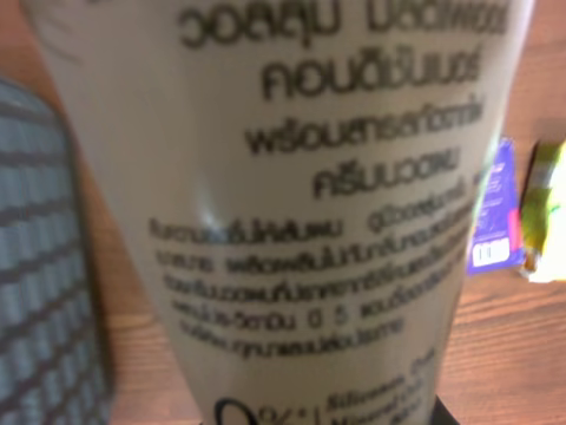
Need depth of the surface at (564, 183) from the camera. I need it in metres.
0.334 metres.
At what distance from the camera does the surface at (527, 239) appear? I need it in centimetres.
36.5 centimetres.
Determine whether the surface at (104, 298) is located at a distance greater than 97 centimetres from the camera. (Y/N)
N.
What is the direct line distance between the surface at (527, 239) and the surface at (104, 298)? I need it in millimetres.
437 millimetres.
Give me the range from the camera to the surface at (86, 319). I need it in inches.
13.9 inches.
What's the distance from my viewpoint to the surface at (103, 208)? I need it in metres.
0.398 metres.
